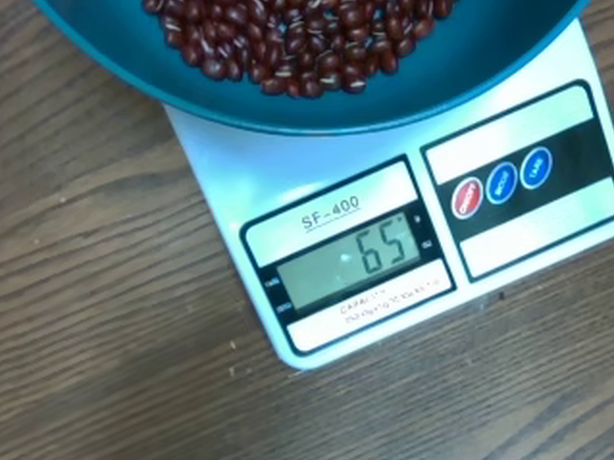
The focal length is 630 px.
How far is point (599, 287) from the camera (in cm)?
26.3
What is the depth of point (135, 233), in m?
0.25
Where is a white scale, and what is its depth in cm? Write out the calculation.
Location: (385, 222)
Opposite edges: (226, 242), (613, 131)
Size in pixels = sqrt((613 - 226)^2 + (242 - 131)^2) = 403 px
Actual size ≈ 15.2 cm
Depth = focal length * actual size / size in pixels = 630 * 15.2 / 403 = 23.8 cm
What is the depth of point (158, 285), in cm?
25.0
